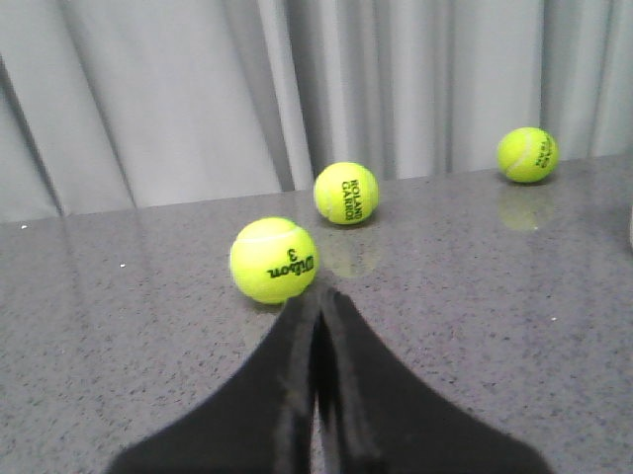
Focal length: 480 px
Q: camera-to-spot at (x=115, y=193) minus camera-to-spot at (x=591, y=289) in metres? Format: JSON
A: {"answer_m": 0.283}
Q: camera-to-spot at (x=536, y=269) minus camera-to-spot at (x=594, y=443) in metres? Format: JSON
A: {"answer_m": 0.162}
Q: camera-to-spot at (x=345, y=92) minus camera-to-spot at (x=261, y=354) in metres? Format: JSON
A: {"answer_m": 0.527}
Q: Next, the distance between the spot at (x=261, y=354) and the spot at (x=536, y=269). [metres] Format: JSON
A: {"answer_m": 0.365}
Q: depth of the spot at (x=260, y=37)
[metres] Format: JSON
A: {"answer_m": 0.605}
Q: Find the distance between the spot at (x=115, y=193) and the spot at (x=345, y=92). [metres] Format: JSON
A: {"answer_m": 0.331}
